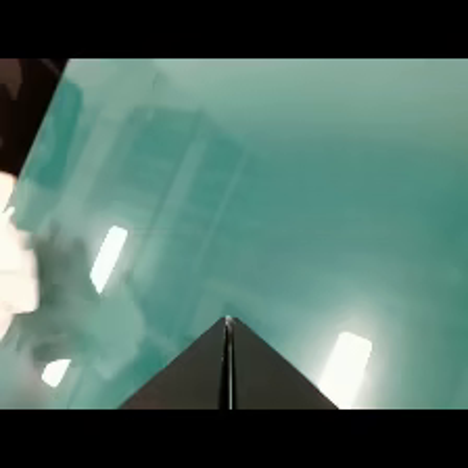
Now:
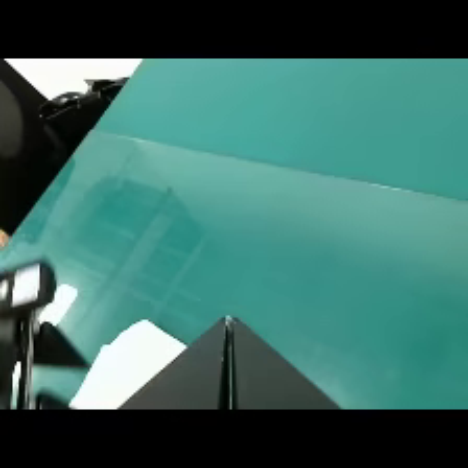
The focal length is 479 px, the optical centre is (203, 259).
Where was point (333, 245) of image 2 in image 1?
[343, 138]
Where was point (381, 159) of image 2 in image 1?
out of view
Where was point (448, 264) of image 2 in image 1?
out of view
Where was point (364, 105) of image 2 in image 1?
out of view
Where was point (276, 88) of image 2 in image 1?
out of view
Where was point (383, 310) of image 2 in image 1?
[407, 204]
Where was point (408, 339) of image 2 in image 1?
[439, 234]
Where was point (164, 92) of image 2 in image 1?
out of view
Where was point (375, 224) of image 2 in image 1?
[391, 103]
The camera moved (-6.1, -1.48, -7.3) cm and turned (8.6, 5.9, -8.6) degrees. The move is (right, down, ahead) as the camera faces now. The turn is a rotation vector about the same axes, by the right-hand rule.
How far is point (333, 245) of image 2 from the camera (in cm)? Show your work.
Same point in image 1: (343, 138)
Lens distortion: small
Corrected for the turn = (343, 138) rotated by (-8.6, -5.9, 8.6) degrees = (299, 232)
Shift in x = 299 - 333 = -34 px
Pixels from centre = 299 - 203 = 96 px
Depth = (focal length * move right - pixels from centre * move ahead) / shift = (479 * (-6.1) - 96 * (-7.3)) / (-34) = (-2921.9 - (-700.8)) / (-34) = -2221.1 / (-34) = 65.3 cm
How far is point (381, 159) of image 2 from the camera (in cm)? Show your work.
Same point in image 1: out of view, so can't triangulate
Depth ~ 69.5 cm
